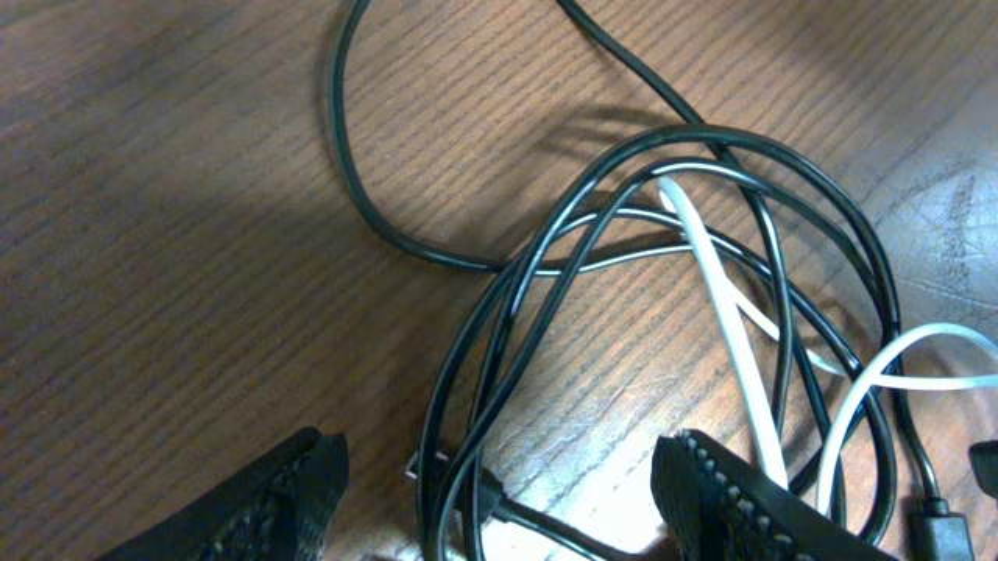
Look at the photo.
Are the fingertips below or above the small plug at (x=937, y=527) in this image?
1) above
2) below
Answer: 1)
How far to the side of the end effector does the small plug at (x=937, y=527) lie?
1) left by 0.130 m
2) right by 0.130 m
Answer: 2)
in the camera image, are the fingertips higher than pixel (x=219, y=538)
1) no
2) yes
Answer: 2)
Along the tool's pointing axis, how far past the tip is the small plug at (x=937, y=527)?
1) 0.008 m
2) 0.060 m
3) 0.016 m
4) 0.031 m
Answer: 4)
